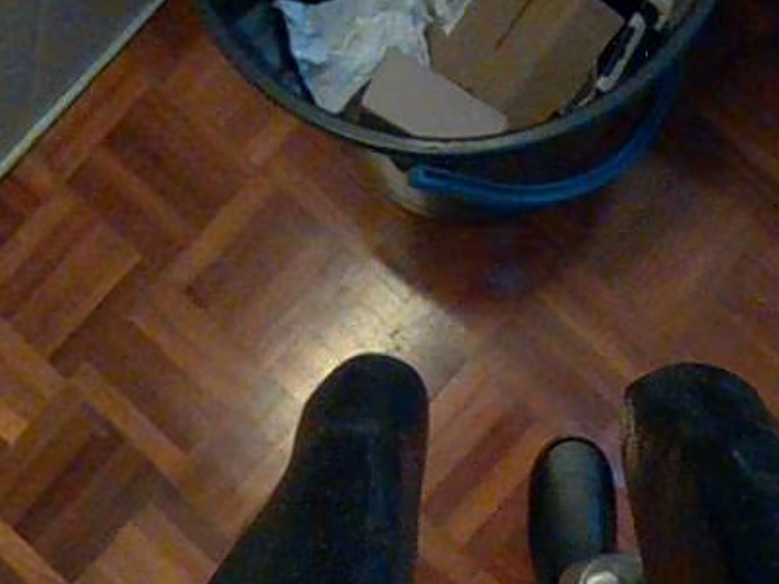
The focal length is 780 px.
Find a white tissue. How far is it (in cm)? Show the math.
Position in the image: (341, 37)
Edges: (299, 59), (430, 12)
Span in pixels = sqrt((430 - 299)^2 + (59 - 12)^2) = 139 px
Physical span: about 9.1 cm
Depth = focal length * physical span / span in pixels = 780 * 9.1 / 139 = 51.1 cm
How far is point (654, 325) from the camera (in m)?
0.628
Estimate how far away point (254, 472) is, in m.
0.633
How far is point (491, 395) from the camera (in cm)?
62.8
